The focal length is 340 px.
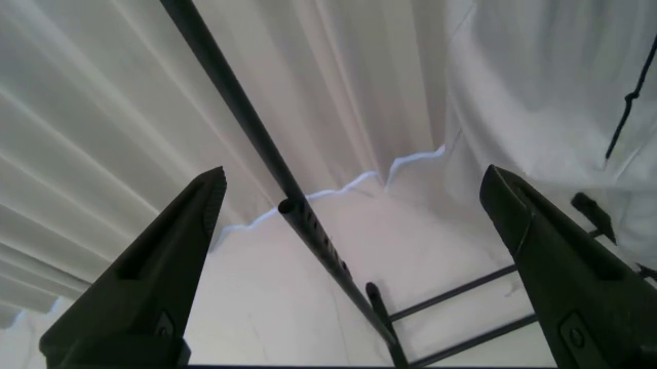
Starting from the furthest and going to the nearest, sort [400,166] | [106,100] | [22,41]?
[400,166], [106,100], [22,41]

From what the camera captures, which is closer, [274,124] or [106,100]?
[106,100]

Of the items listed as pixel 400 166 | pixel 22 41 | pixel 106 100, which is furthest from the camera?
pixel 400 166

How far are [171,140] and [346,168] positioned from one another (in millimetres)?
648

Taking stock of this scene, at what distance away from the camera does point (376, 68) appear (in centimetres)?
106.5

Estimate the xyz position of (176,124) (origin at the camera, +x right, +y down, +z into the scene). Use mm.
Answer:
(-465, -192, 1030)

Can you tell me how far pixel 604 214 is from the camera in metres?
0.976

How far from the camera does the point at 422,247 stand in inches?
44.95

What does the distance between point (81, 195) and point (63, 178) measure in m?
0.077

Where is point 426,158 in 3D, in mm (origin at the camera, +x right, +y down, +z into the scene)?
(410, -114, 1365)

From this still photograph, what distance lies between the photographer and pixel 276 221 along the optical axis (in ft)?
4.597

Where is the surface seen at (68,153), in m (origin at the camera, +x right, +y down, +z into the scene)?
(-0.769, -0.099, 0.983)

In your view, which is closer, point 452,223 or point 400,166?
point 452,223

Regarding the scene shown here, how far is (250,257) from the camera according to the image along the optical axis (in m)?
1.336

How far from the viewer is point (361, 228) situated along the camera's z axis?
126.1cm

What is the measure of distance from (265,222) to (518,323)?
967 mm

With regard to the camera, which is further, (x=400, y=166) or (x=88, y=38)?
(x=400, y=166)

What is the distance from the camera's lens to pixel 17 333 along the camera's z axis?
1.450 m

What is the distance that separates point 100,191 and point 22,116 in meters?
0.304

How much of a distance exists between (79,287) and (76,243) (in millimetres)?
280

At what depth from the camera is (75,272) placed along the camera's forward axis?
1.321 meters

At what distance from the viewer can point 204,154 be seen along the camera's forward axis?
1.134 m

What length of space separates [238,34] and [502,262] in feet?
3.377
